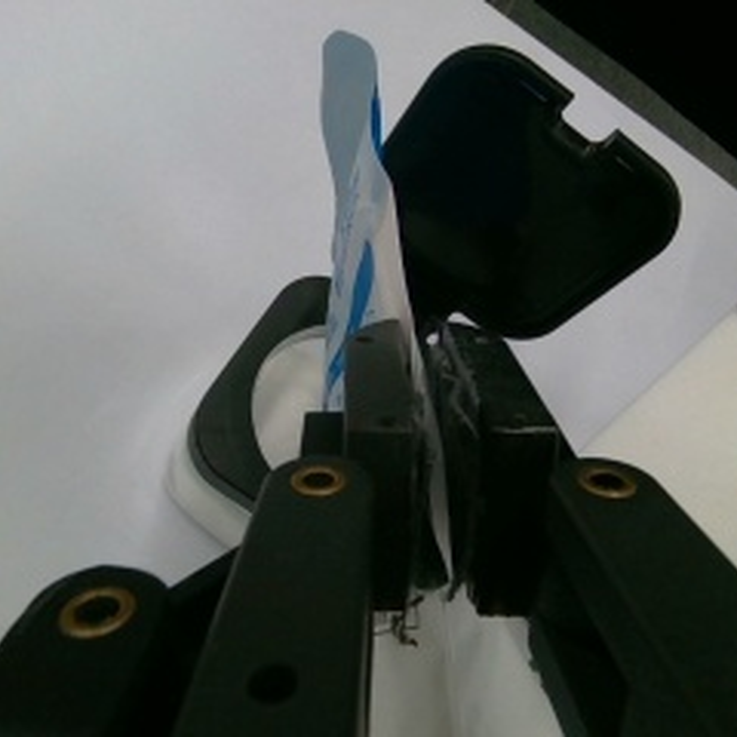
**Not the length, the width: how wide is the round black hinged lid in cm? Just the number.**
7.3

